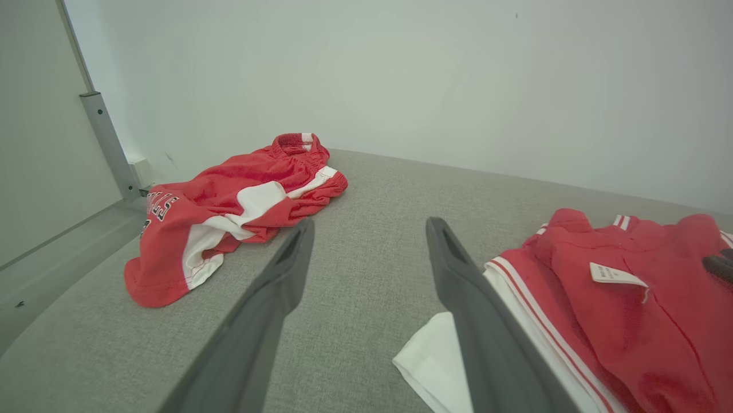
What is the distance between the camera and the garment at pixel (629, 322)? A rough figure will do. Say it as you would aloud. eighteen centimetres
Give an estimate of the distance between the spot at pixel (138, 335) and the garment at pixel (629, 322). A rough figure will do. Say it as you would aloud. thirty-six centimetres
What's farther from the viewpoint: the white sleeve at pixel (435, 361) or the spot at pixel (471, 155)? the spot at pixel (471, 155)
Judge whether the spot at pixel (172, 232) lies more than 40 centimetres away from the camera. no
